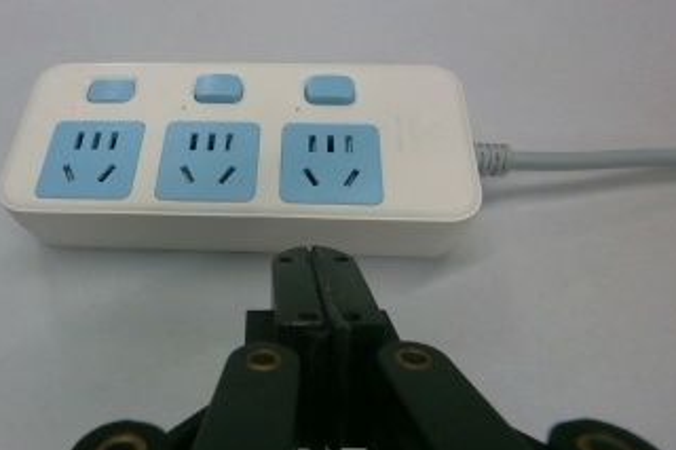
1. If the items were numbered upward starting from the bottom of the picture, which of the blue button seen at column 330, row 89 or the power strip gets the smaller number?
the power strip
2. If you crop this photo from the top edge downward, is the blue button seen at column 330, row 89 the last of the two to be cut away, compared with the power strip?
no
